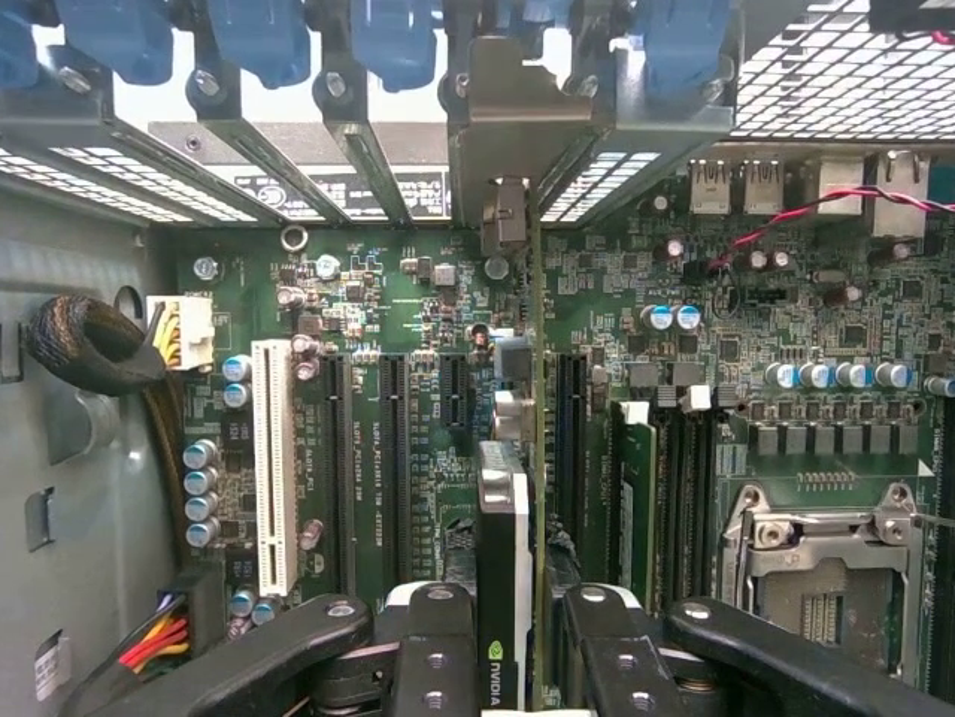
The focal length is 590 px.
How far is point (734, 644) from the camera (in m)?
0.088
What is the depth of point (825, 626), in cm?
21.6
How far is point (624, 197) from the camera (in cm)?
15.3
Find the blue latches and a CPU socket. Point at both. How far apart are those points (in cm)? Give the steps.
Blue latches: at (263, 36), depth ≈ 8.1 cm
CPU socket: at (822, 575), depth ≈ 21.4 cm
Offset across the image ≈ 20.0 cm
Depth offset = 21.4 - 8.1 = 13.3 cm
Total distance = √(offset across the image² + depth offset²) = √(20.0² + 13.3²) = 24.0 cm
